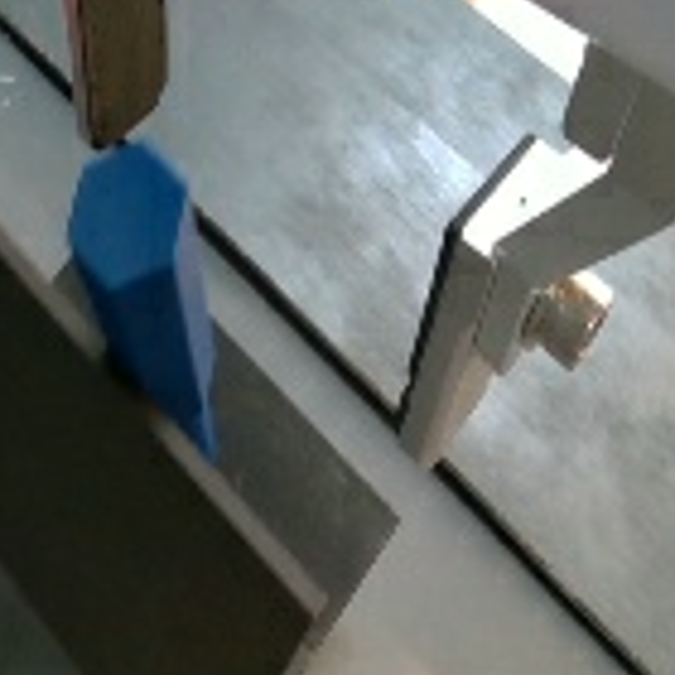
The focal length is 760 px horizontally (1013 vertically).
I want to know how far the spot at pixel (552, 638) is from the camera. Answer in cm. Just the number.
32.7
camera to the spot at pixel (436, 397) distance pls
Answer in cm. Just the number.
11.8
I need the actual distance from the spot at pixel (609, 532) to the spot at pixel (282, 523), not the on-screen one. Answer in cm. Just the number.
20.8
which one closer to camera, the spot at pixel (518, 127) or the spot at pixel (609, 532)?
spot at pixel (609, 532)
